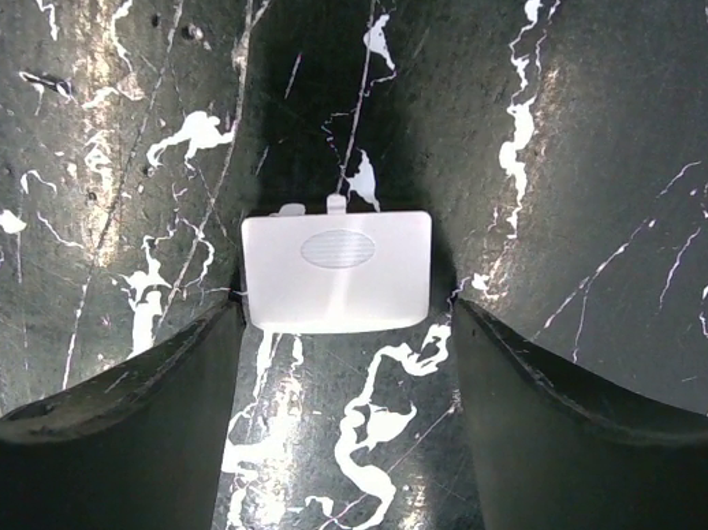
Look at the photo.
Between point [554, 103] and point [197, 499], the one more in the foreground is point [197, 499].
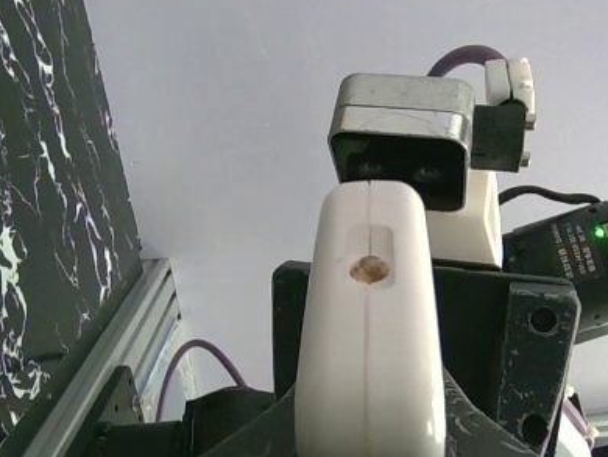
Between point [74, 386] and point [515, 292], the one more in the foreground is point [515, 292].
